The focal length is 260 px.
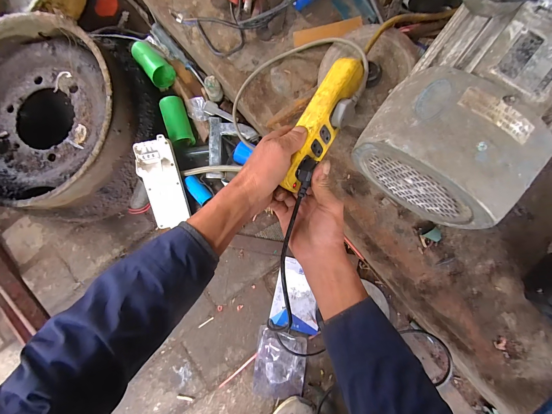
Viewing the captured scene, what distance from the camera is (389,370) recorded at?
25.9cm

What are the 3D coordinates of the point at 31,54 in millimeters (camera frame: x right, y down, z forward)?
(-535, -333, 563)

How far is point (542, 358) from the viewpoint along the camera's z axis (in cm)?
36.7

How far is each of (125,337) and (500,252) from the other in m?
0.494

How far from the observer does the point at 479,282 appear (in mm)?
390

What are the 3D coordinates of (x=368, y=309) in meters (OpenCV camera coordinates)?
(0.107, 0.119, 0.296)

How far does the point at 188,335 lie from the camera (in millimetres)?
601

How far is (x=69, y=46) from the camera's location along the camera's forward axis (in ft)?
1.799

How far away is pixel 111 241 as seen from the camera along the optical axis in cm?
64.4

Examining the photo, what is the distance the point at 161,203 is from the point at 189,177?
0.084m

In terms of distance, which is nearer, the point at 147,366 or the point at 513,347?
the point at 513,347

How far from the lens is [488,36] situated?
253 millimetres

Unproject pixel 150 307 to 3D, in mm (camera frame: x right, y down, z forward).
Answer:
(-110, 88, 227)

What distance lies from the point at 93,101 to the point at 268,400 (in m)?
0.753

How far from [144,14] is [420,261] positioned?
0.843 metres

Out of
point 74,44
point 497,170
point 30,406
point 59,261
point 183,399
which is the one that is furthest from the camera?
point 59,261

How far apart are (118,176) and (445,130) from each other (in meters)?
0.592

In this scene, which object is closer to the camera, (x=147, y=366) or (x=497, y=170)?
(x=497, y=170)

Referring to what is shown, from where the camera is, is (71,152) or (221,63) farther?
(71,152)

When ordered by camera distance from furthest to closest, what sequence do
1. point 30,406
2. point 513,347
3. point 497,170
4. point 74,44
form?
1. point 74,44
2. point 513,347
3. point 497,170
4. point 30,406

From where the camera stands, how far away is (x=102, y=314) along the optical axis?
21.1 cm

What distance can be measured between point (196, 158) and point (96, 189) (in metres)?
0.219

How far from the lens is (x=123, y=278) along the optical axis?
230 mm
